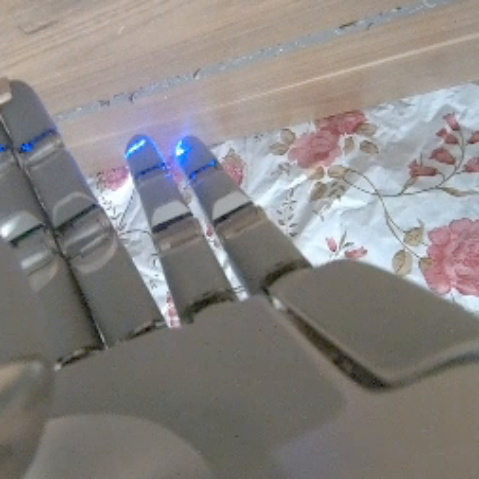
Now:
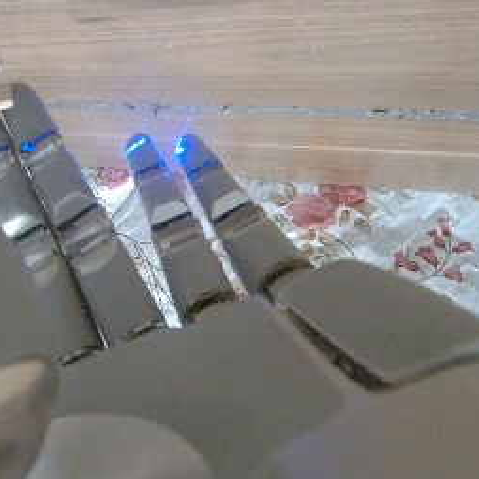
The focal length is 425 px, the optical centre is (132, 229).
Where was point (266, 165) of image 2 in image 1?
[256, 118]
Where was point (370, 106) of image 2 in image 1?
[336, 24]
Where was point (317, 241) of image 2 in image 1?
[327, 177]
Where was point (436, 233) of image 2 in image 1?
[446, 132]
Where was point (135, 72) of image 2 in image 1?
[98, 67]
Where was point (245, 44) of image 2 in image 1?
[191, 3]
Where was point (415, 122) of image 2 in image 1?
[386, 25]
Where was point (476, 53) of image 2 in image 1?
out of view
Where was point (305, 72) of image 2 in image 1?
[259, 11]
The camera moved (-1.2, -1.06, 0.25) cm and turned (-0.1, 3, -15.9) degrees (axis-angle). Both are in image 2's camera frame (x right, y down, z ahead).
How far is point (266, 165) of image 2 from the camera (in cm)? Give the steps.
Match in image 1: (256, 118)
Lens distortion: small, but non-square pixels can throw off triangulation
Depth by eye ≈ 52.1 cm
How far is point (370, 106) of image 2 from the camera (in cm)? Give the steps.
Match in image 1: (336, 24)
Lens distortion: small, but non-square pixels can throw off triangulation
Depth by eye ≈ 30.7 cm
